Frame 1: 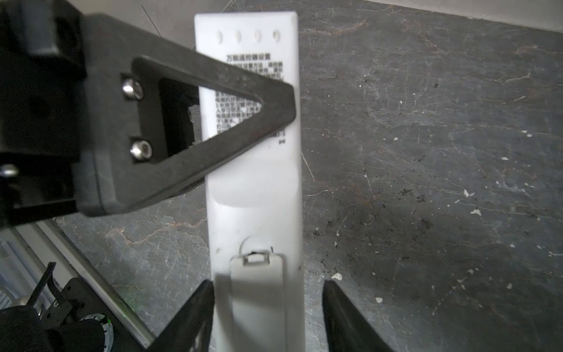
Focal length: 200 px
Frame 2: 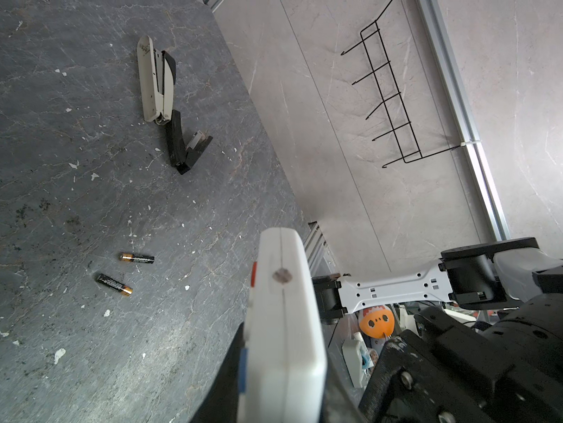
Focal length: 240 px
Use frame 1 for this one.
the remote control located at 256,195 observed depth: 3.7 inches
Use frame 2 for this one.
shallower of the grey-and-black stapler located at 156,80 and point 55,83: Point 55,83
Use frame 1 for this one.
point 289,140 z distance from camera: 3.7 inches
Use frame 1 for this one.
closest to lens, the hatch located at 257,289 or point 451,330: The hatch located at 257,289
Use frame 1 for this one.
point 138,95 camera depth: 2.9 inches
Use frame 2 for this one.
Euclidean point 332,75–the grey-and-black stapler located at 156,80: 18.1 inches
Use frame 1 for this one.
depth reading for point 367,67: 14.6 inches
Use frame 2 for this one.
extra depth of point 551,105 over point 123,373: 8.2 inches
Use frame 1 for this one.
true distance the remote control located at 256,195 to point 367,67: 15.5 inches
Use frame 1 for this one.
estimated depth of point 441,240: 10.0 inches
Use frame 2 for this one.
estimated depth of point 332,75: 25.6 inches
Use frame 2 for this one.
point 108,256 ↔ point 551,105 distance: 34.3 inches
